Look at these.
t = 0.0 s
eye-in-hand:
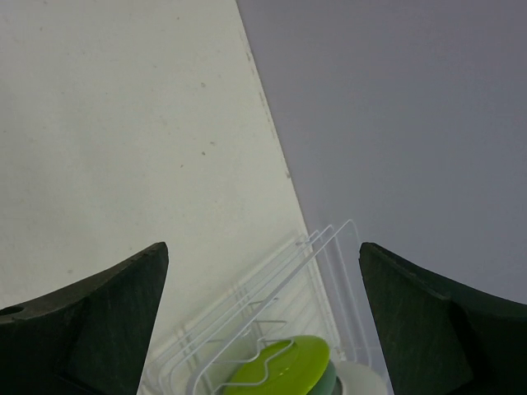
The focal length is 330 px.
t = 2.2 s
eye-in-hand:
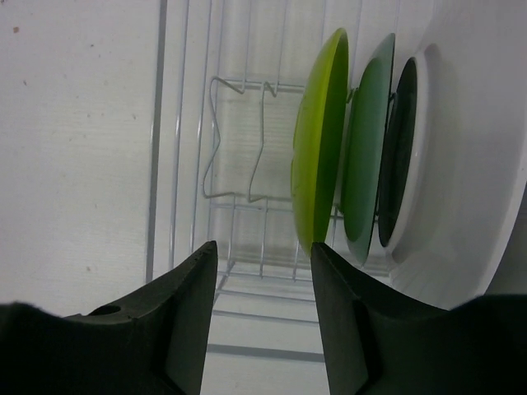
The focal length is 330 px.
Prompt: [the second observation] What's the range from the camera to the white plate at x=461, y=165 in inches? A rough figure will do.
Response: 5

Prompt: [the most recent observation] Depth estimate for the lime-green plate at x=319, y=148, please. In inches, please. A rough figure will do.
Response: 6

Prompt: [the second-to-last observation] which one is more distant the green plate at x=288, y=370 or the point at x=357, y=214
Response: point at x=357, y=214

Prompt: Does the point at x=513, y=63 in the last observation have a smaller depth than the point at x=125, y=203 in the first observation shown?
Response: yes

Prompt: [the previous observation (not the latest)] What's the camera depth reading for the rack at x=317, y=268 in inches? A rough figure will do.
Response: 26

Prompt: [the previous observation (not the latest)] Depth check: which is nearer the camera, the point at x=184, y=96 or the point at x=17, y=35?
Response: point at x=17, y=35

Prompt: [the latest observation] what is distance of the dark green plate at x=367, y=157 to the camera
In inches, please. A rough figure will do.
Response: 6

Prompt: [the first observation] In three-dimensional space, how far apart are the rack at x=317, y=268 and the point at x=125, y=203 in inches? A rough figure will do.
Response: 17

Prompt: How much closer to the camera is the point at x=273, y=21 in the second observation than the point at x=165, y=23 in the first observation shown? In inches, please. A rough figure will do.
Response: 6

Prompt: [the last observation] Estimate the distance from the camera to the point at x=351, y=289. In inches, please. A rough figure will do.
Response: 3

